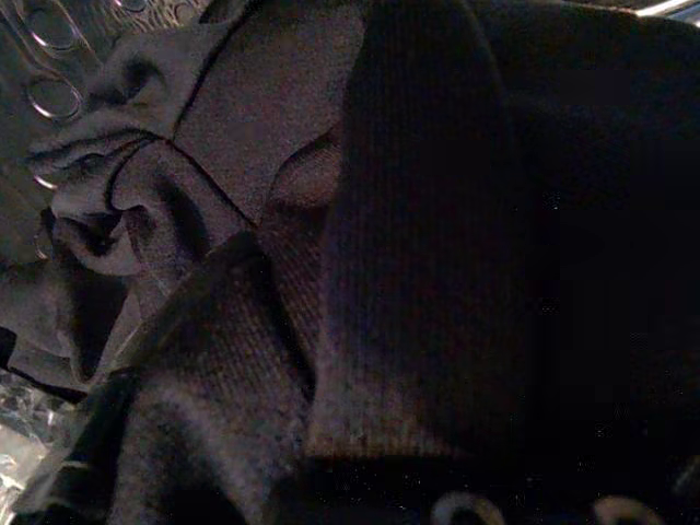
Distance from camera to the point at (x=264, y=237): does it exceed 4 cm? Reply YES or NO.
YES
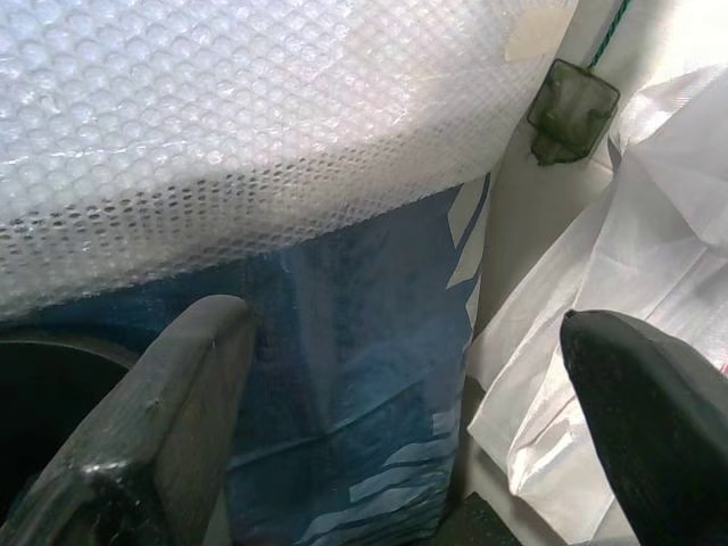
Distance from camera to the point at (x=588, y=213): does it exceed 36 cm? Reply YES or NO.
YES
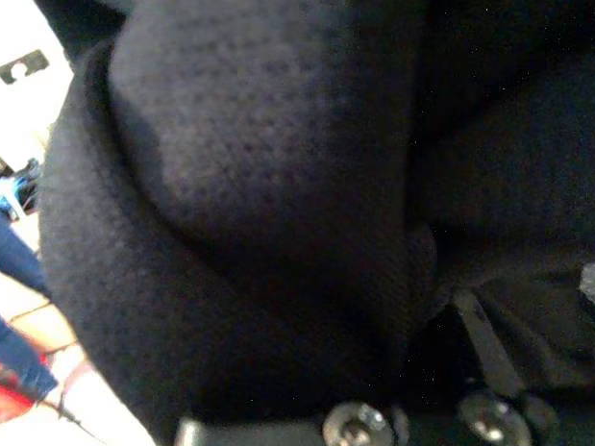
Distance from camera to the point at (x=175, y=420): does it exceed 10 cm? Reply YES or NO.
NO
